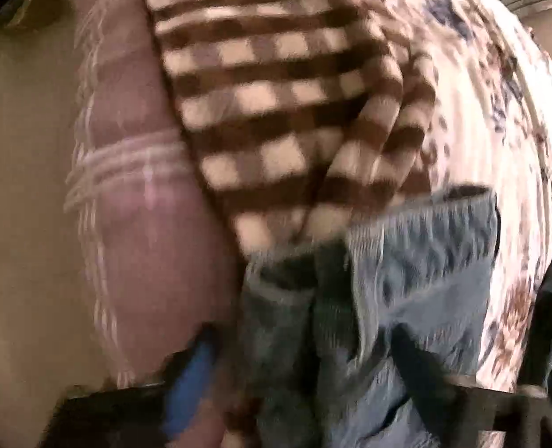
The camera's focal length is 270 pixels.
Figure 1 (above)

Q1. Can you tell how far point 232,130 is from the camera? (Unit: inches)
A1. 4.3

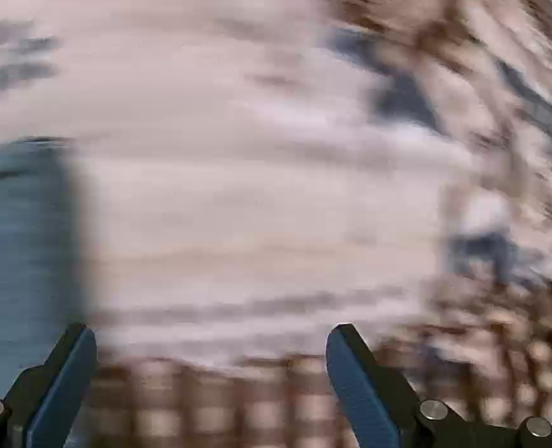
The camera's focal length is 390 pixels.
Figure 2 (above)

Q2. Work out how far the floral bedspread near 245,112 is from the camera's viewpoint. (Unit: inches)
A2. 8.1

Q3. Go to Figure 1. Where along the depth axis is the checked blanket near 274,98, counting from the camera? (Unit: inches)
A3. 4.4

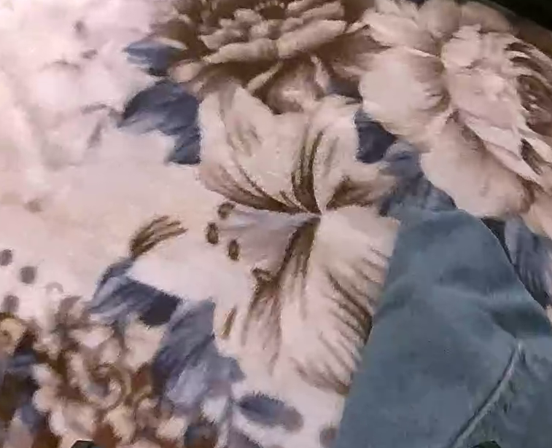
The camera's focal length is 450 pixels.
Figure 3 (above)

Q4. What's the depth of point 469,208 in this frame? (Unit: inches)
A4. 9.1

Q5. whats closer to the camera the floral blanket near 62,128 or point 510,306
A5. point 510,306

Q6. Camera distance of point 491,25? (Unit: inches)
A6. 11.3

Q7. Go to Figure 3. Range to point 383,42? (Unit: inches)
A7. 10.7

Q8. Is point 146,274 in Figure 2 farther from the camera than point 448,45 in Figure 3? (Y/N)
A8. N

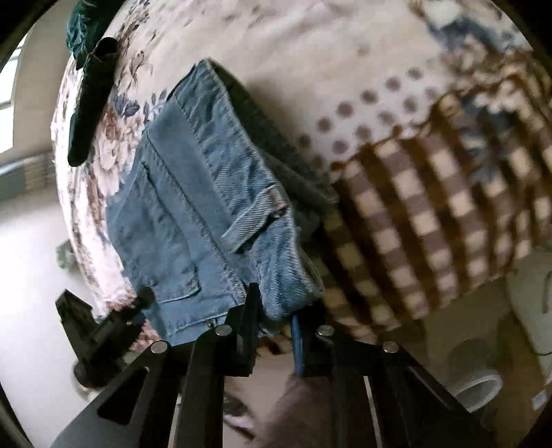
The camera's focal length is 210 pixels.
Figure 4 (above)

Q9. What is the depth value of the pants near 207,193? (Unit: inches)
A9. 5.6

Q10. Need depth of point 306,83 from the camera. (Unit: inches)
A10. 5.1

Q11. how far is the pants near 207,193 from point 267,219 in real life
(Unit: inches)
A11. 2.3

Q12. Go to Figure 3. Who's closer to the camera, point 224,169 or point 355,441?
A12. point 355,441

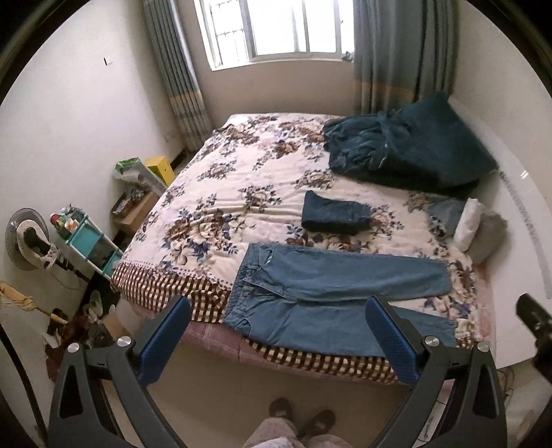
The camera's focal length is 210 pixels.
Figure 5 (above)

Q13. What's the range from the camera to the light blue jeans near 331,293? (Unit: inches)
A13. 26.7

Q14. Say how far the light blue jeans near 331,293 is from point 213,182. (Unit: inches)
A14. 33.9

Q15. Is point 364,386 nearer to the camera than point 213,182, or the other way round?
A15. point 364,386

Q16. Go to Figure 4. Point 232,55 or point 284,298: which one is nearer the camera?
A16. point 284,298

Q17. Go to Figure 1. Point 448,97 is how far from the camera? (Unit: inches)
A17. 6.7

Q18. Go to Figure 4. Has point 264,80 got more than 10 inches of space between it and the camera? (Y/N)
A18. N

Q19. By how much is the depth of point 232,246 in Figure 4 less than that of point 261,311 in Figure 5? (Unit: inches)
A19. 21.2

